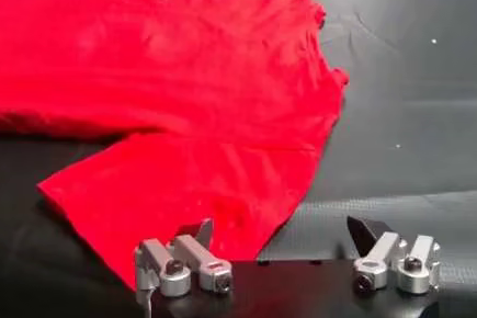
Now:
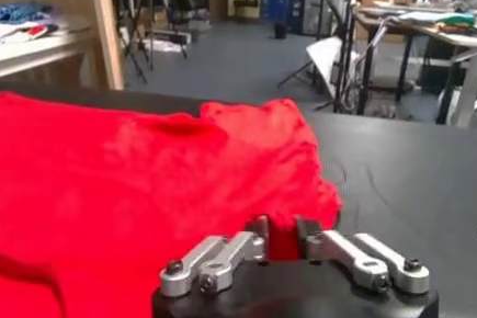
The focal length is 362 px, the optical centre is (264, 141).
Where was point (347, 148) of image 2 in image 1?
out of view
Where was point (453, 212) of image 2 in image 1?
[417, 32]
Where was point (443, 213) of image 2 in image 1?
[410, 33]
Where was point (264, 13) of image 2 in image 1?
out of view
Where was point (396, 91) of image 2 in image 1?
out of view
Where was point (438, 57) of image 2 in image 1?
out of view
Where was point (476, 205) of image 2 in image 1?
[433, 28]
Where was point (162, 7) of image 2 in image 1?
out of view
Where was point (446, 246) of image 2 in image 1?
[411, 50]
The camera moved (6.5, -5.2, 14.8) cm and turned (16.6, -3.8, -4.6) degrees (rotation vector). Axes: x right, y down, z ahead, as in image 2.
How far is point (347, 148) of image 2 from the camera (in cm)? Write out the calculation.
Same point in image 1: out of view, so can't triangulate
Depth ~ 43.9 cm
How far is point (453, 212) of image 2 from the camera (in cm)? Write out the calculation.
Same point in image 1: (417, 32)
Lens distortion: small
Without the rotation = (417, 32) rotated by (-16.6, 3.8, 4.6) degrees = (444, 152)
Disparity in y = 152 - 212 = -60 px
Pixels from centre = 152 - 141 = 11 px
Depth = (focal length * move down - pixels from centre * move ahead) / disparity = (362 * (-5.2) - 11 * 14.8) / (-60) = (-1882.4 - 162.8) / (-60) = -2045.2 / (-60) = 34.1 cm
